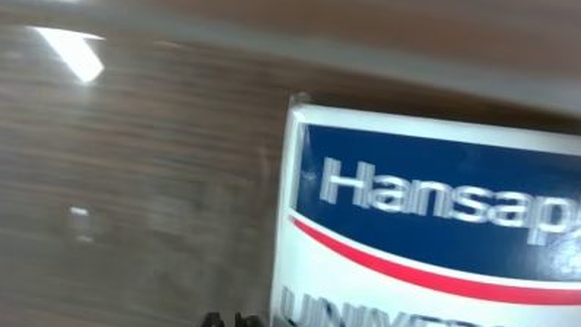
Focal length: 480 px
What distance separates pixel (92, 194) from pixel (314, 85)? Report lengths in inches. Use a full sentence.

The Euclidean distance from pixel (92, 194) to pixel (314, 85) measures 2.9 inches.

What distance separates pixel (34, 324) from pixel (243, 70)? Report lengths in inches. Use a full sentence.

The Euclidean distance from pixel (34, 324) to pixel (243, 70) measures 4.3 inches.

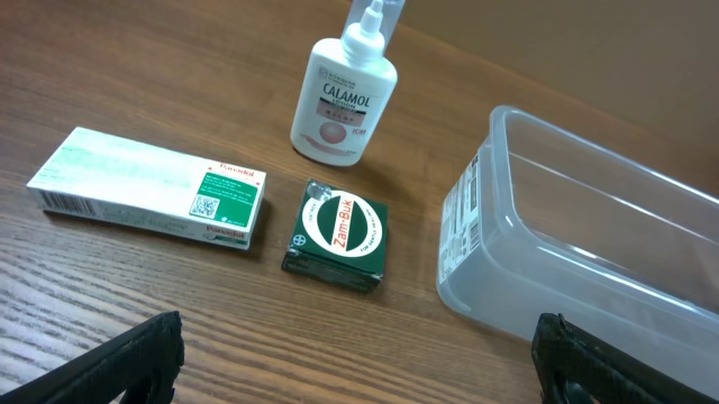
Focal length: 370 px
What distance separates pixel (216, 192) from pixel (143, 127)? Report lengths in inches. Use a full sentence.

The Euclidean distance from pixel (216, 192) to pixel (143, 127) measures 4.1 inches.

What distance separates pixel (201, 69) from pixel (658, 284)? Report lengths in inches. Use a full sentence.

The Euclidean distance from pixel (201, 69) to pixel (658, 284) measures 19.0 inches.

